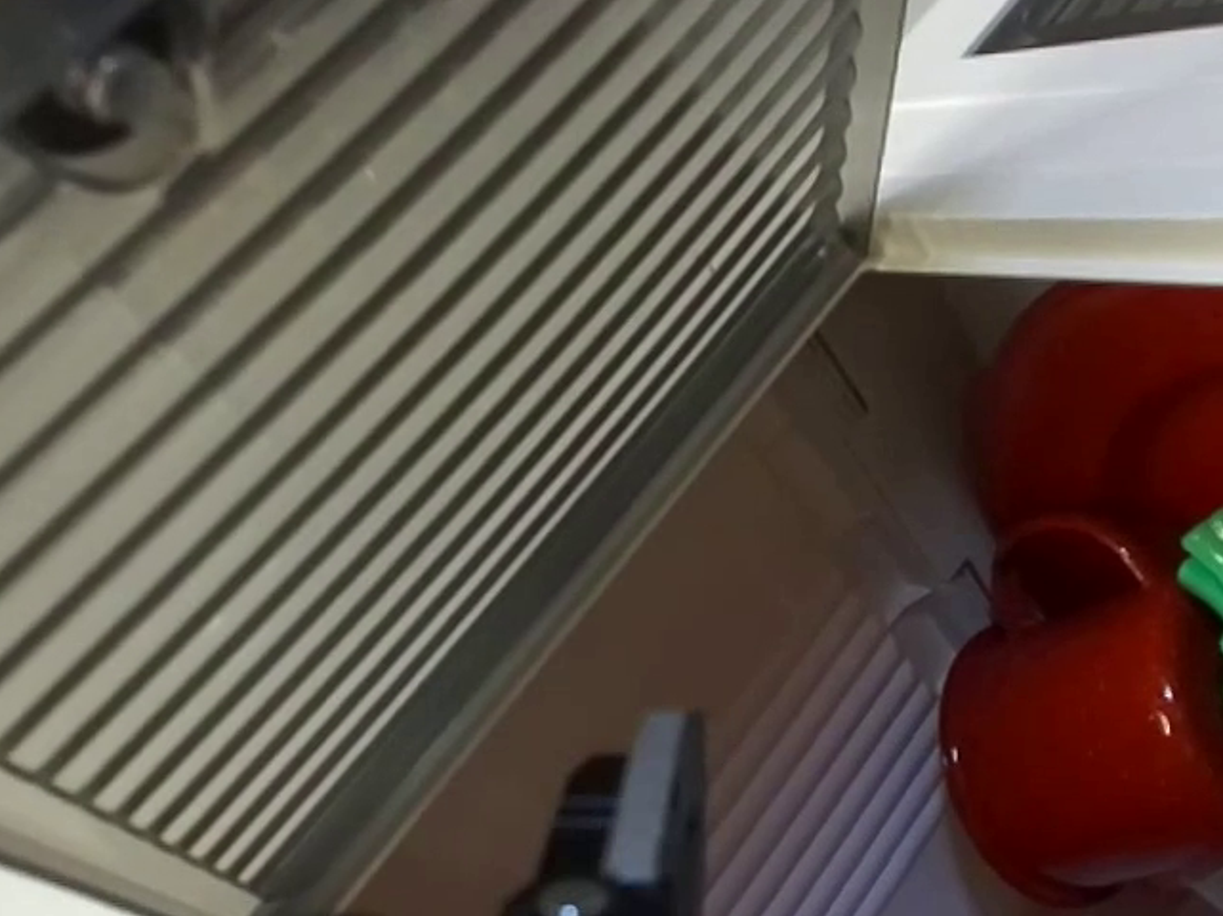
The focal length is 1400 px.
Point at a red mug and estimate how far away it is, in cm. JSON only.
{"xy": [1124, 787], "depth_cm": 37.3}
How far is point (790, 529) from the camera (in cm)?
37.7
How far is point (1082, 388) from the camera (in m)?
0.345
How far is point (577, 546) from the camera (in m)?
0.305
